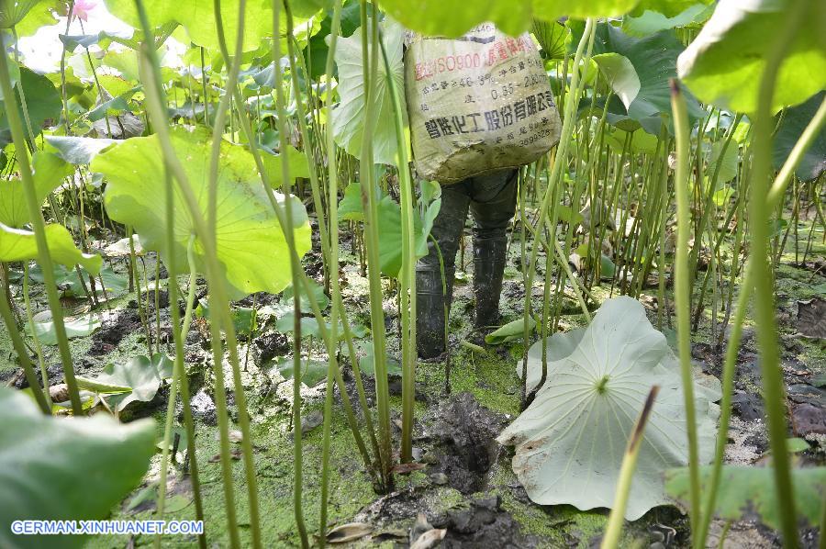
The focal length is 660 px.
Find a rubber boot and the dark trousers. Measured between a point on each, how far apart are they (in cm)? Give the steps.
Rubber boot: at (488, 278), depth ~ 255.6 cm
Dark trousers: at (485, 253), depth ~ 250.9 cm
Difference in the image plane ~ 9.6 cm
Depth difference = 255.6 - 250.9 = 4.7 cm
Distance = sqrt(difference in the image plane**2 + depth difference**2) = sqrt(9.6**2 + 4.7**2) = 10.7 cm
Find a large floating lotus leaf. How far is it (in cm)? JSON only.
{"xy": [608, 416], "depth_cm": 172.0}
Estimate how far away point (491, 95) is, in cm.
187.5
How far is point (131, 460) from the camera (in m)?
0.830
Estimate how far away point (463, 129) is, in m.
1.886
